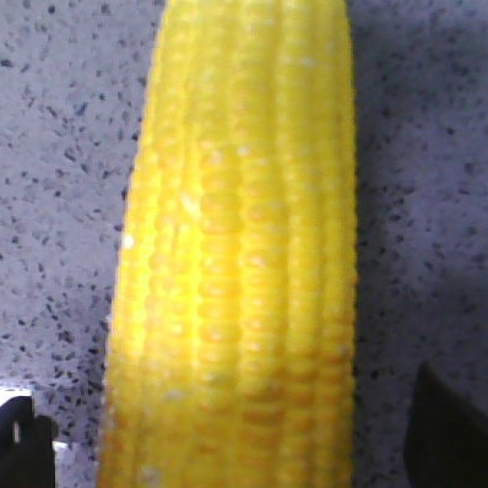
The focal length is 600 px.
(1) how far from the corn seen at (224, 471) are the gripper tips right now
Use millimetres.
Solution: The corn seen at (224, 471) sits 13 millimetres from the gripper's fingertips.
